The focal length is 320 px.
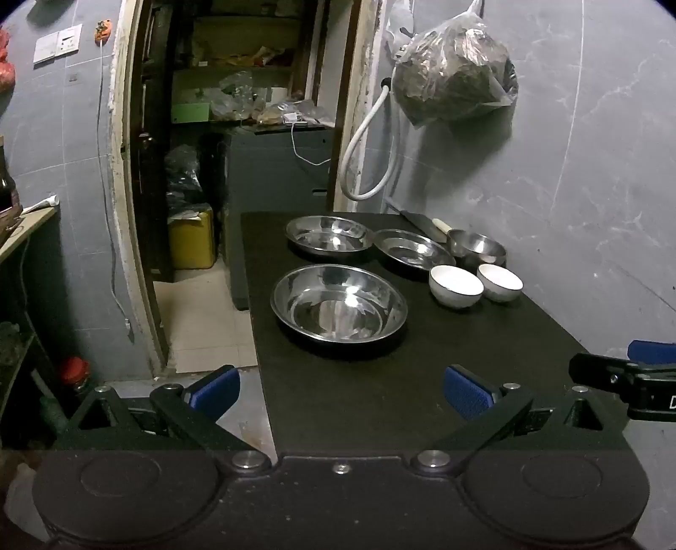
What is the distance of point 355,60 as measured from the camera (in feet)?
2.566

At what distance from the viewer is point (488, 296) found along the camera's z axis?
47.8cm

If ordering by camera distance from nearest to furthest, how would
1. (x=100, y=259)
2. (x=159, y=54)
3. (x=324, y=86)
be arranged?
1. (x=100, y=259)
2. (x=159, y=54)
3. (x=324, y=86)

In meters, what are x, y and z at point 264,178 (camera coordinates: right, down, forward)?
(-0.333, -0.481, 1.252)

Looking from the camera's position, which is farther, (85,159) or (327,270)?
(85,159)

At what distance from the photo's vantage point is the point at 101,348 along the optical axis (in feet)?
3.202

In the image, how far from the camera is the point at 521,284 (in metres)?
0.466

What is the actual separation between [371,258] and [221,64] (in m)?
1.909

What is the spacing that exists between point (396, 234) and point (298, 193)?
0.850 metres

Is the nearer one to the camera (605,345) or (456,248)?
(605,345)

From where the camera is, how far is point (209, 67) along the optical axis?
1526 millimetres

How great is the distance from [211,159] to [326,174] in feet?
2.883

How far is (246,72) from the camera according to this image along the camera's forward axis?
164.9 cm

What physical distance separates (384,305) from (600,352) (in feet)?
1.142

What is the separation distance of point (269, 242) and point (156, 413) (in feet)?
1.652

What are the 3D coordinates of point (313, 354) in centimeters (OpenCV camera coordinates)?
(-3.2, 6.7, 33.8)

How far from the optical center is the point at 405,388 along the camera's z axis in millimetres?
312

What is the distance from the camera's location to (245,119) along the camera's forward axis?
173.6 cm

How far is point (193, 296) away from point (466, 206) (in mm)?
1488

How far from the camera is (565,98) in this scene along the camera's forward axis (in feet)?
1.152

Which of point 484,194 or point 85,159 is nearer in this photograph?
point 484,194

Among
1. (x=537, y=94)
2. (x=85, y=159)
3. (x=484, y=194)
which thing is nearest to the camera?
(x=537, y=94)

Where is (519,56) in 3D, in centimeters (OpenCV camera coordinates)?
(33.9, -45.1, 40.9)
